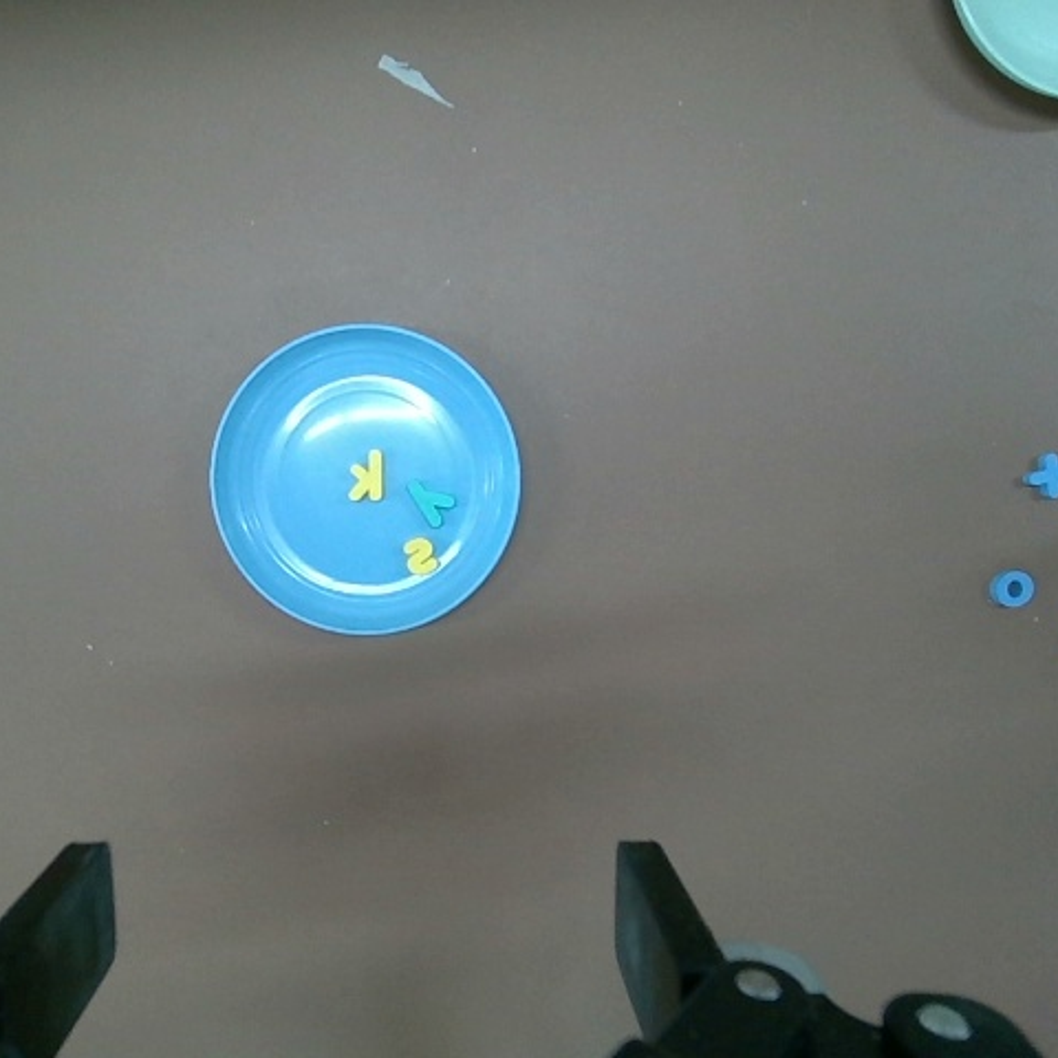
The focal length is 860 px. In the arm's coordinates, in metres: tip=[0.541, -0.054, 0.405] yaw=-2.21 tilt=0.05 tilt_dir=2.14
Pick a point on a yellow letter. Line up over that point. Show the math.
Yellow letter: pixel (366, 474)
Going straight down, the gripper lands at: (416, 553)
Error right in the picture ~ -0.031 m
Error up in the picture ~ 0.052 m
Picture right, in the arm's axes = (cos(yaw), sin(yaw)) = (cos(-2.21), sin(-2.21)) = (-0.597, -0.803)
Picture up, in the arm's axes = (-sin(yaw), cos(yaw)) = (0.803, -0.597)
Move = error right * picture right + error up * picture up = -0.031 * (-0.597, -0.803) + 0.052 * (0.803, -0.597) = (0.060, -0.006) m
Target = tip + move = (0.541, -0.054) + (0.060, -0.006) = (0.601, -0.060) m
Distance to move = sqrt(0.060**2 + (-0.006)**2) = 0.060 m
Lined up before the move (within 0.02 m)? 0.060 >= 0.02, so no
